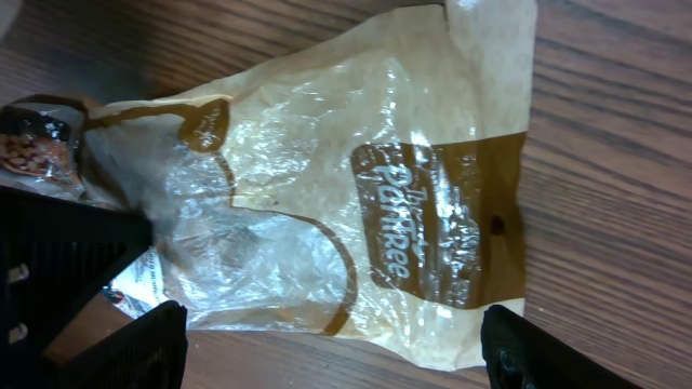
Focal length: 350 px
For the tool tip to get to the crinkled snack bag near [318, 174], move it 0.010 m left, 0.021 m up and 0.055 m forward.
